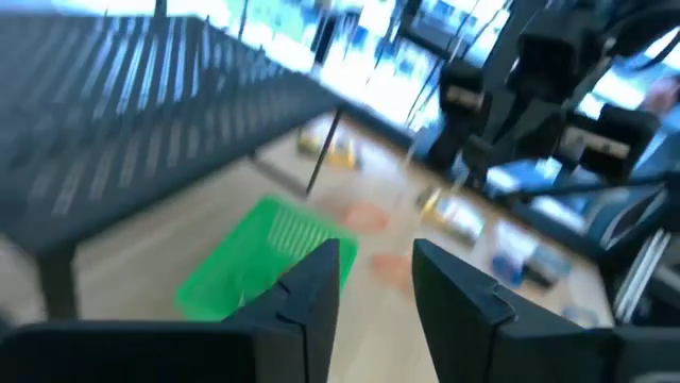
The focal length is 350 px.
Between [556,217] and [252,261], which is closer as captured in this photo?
[252,261]

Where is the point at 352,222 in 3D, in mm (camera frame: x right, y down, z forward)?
(13, 39, 476)

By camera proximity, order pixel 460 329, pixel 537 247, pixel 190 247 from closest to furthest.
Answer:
pixel 460 329
pixel 190 247
pixel 537 247

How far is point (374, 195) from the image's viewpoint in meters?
0.55

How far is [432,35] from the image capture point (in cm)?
107.5

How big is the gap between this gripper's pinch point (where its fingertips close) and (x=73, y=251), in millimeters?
139

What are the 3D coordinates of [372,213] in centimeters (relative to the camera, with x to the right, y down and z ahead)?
(4.3, 2.7, 51.1)

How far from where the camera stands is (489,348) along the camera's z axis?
0.06 m

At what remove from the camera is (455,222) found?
571 millimetres

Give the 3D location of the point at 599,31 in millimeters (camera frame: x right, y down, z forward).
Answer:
(202, -129, 268)

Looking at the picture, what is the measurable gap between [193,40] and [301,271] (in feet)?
1.20

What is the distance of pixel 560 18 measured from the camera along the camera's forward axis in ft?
0.91

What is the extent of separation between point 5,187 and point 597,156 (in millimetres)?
398

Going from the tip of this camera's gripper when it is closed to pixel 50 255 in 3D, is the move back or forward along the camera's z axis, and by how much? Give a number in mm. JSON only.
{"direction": "forward", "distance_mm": 34}

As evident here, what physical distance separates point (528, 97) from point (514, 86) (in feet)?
0.05

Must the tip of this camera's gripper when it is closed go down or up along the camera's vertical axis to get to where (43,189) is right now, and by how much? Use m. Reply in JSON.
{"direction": "up", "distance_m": 0.021}

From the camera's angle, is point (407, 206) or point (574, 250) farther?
point (574, 250)

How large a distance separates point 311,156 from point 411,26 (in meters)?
0.77

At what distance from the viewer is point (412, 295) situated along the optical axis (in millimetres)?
414

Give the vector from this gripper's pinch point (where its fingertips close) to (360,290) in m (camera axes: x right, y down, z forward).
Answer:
(0.010, 0.090, 0.281)

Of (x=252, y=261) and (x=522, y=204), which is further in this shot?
(x=522, y=204)

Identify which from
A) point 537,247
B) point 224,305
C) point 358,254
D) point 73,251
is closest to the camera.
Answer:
point 73,251

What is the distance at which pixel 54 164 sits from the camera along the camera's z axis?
0.17 meters

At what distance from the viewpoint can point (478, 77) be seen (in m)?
0.34

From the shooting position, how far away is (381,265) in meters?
0.43

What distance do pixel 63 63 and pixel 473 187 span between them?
2.078 ft

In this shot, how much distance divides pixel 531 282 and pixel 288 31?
3.15 m
